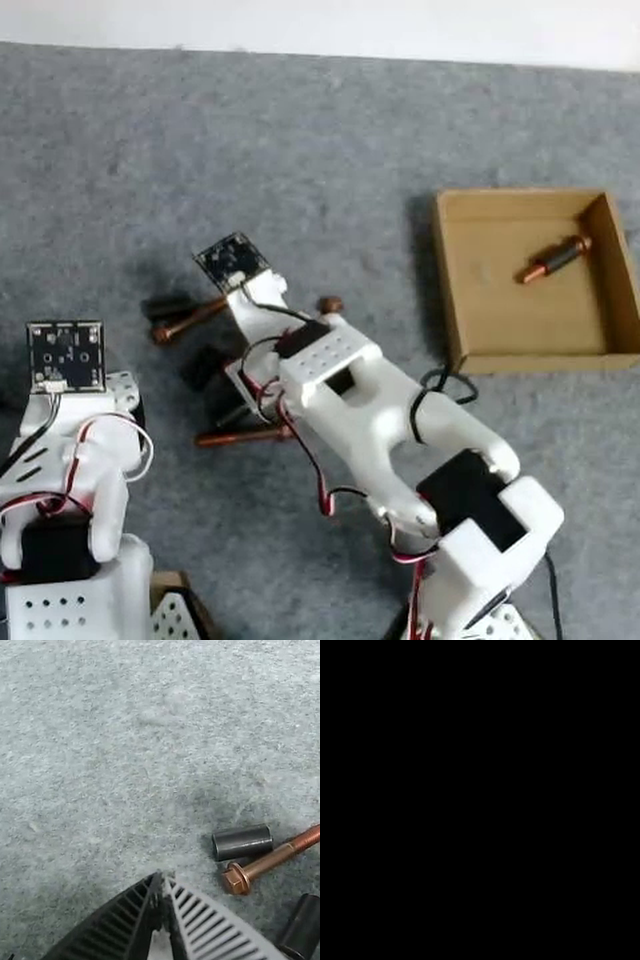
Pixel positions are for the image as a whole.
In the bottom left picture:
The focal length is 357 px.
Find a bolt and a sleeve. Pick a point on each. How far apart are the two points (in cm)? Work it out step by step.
Bolt: at (274, 858), depth ≈ 20.3 cm
Sleeve: at (242, 843), depth ≈ 20.6 cm
Difference in the image plane ≈ 2.0 cm
Depth difference = 20.6 - 20.3 = 0.3 cm
Total distance = sqrt(difference in the image plane^2 + depth difference^2) = sqrt(2.0^2 + 0.3^2) = 2.0 cm
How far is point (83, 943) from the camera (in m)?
0.09
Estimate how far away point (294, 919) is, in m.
0.18
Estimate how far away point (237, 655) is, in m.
0.33
